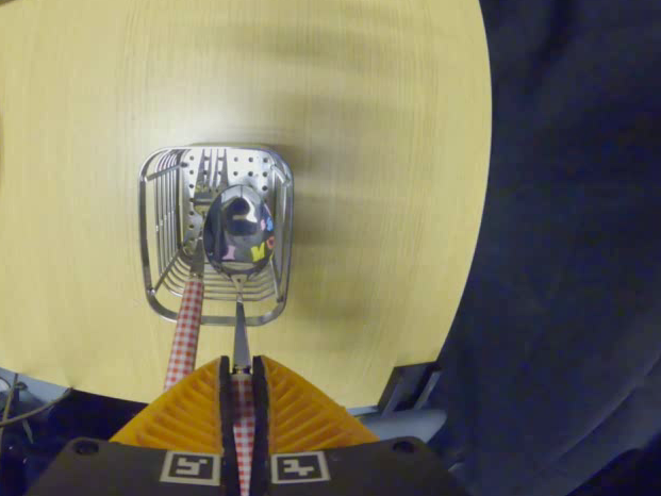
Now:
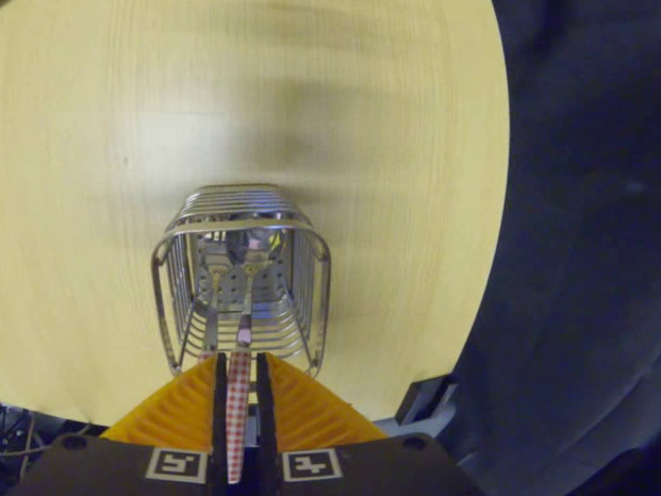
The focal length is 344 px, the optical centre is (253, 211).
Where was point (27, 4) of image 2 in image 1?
out of view
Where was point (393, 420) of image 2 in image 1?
[375, 411]
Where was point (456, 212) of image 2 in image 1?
[439, 192]
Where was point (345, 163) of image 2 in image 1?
[332, 143]
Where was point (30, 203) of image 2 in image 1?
[43, 162]
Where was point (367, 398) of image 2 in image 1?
[348, 382]
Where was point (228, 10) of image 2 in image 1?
[233, 1]
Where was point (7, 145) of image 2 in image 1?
[30, 109]
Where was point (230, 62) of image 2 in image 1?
[231, 45]
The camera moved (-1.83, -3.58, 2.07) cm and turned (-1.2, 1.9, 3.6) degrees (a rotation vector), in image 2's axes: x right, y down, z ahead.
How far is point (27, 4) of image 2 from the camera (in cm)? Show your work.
In image 1: out of view, so can't triangulate
Depth ≈ 18.3 cm
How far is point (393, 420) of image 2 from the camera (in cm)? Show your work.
In image 1: (375, 411)
Lens distortion: too large to triangulate
Depth ≈ 30.7 cm
